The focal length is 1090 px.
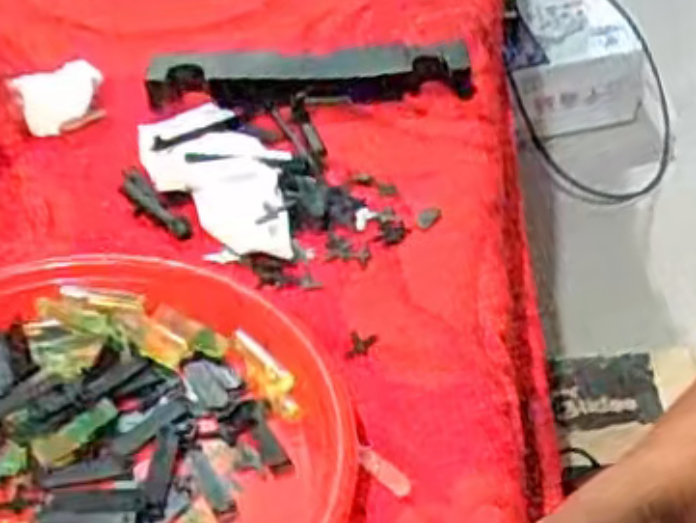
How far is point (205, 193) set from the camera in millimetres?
616

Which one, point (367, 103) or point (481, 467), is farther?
point (367, 103)

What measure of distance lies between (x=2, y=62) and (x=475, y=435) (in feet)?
1.31

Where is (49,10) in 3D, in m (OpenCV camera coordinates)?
(-0.213, -0.178, 0.823)

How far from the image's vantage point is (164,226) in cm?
60.6

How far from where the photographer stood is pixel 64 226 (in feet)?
2.03

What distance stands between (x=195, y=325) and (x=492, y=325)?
14.9 centimetres

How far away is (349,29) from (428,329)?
31.2 centimetres

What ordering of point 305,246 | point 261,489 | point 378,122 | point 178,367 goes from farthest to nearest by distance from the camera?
1. point 378,122
2. point 305,246
3. point 178,367
4. point 261,489

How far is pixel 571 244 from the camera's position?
1.38 m

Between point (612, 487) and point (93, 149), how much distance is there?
430 millimetres

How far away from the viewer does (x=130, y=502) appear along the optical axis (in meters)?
0.47

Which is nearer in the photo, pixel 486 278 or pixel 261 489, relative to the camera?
pixel 261 489

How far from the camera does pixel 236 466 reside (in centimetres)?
48.7

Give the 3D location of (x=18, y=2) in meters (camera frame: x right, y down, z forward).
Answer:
(-0.236, -0.184, 0.828)

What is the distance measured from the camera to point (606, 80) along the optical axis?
1425mm

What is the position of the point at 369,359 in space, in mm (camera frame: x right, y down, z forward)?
(10, 48, 527)

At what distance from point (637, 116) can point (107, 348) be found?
41.40 inches

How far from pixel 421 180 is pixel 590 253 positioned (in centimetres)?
80.0

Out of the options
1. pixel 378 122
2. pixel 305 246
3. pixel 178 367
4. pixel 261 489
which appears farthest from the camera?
pixel 378 122

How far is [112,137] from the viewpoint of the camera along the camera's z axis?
67.0 centimetres

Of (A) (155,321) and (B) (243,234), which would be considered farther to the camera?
(B) (243,234)

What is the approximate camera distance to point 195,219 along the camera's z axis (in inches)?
23.95
